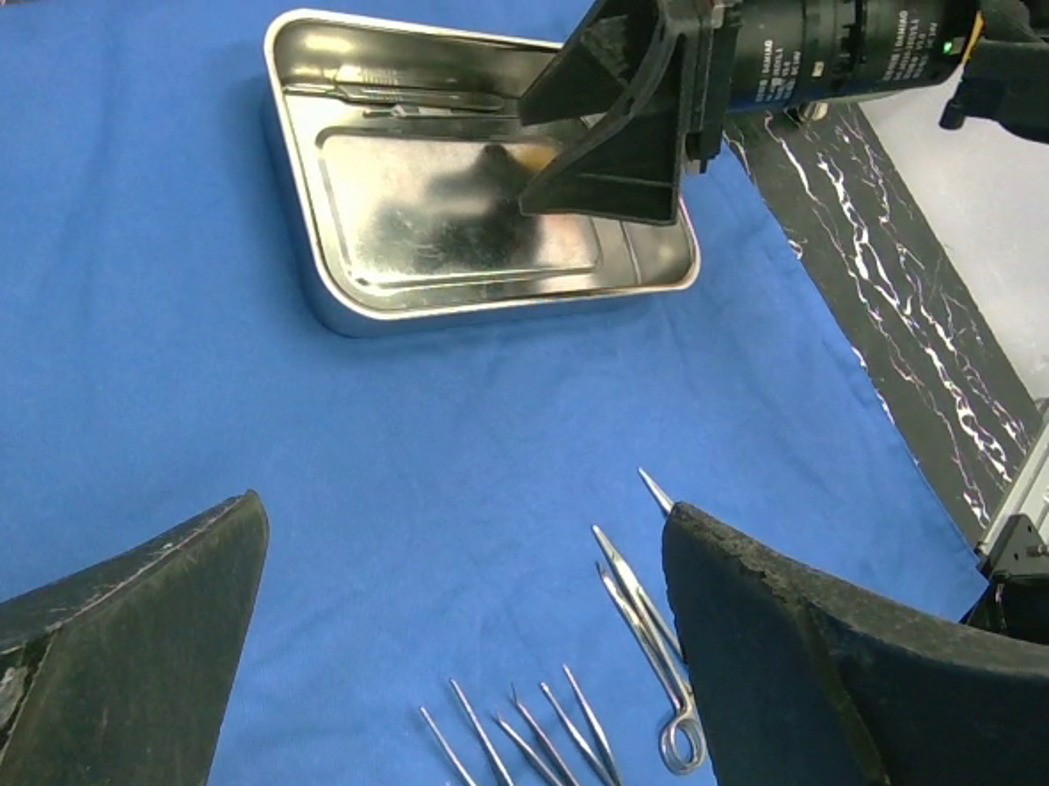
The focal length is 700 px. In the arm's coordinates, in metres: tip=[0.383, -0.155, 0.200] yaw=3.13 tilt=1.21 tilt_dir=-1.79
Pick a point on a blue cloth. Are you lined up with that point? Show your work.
Blue cloth: pixel (128, 368)
Where the gripper would land if lowered vertically: (265, 575)
Offset right in the picture ≈ -0.066 m
Offset up in the picture ≈ 0.084 m
Picture right, in the arm's axes = (cos(yaw), sin(yaw)) = (cos(3.13), sin(3.13)) = (-1.000, 0.012)
Picture up, in the arm's axes = (-sin(yaw), cos(yaw)) = (-0.012, -1.000)
Move = offset right × picture right + offset up × picture up = -0.066 × (-1.000, 0.012) + 0.084 × (-0.012, -1.000) = (0.065, -0.085) m
New position = tip + move = (0.383, -0.155) + (0.065, -0.085) = (0.448, -0.240) m
Length of the move = √(0.065² + (-0.085)²) = 0.107 m
Lined up (within 0.02 m)? 0.107 ≥ 0.02, so no
